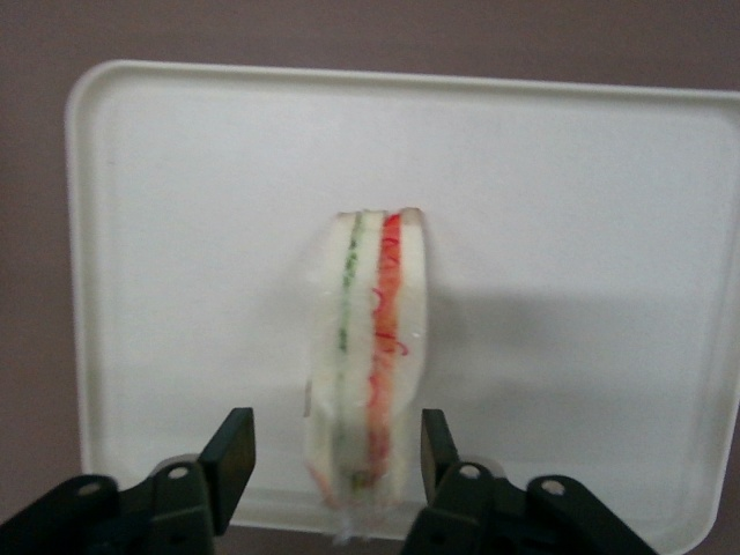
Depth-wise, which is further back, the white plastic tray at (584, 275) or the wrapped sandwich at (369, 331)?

The white plastic tray

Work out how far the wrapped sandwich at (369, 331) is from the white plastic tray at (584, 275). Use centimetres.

13.3 cm

